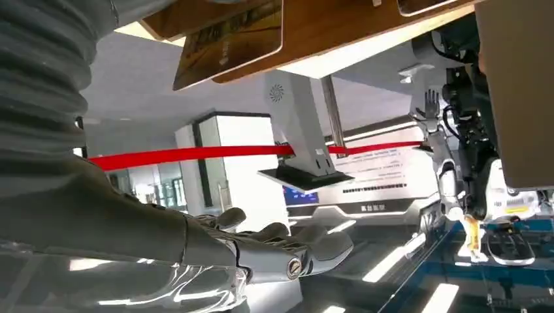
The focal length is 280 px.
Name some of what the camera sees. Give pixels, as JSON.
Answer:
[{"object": "card", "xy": [228, 45]}]

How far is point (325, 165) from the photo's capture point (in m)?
1.550

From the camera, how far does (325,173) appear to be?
1.540m

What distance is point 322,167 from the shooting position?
60.20 inches
